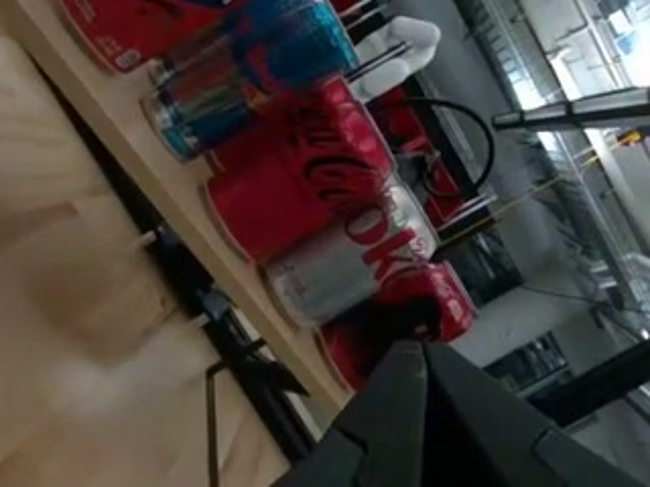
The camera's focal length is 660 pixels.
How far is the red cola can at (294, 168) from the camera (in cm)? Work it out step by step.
True span ≈ 12.1 cm
Edges: (215, 215), (373, 122)
Apparent span = √((373 - 215)² + (215 - 122)²) = 183 px
Distance = focal length · true span / apparent span = 660 · 12.1 / 183 = 43.6 cm
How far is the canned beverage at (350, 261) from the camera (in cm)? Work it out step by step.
True span ≈ 11.9 cm
Edges: (283, 306), (422, 214)
Apparent span = √((422 - 283)² + (306 - 214)²) = 167 px
Distance = focal length · true span / apparent span = 660 · 11.9 / 167 = 47.0 cm
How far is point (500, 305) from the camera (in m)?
3.45
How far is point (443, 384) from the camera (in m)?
0.09
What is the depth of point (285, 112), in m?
0.44
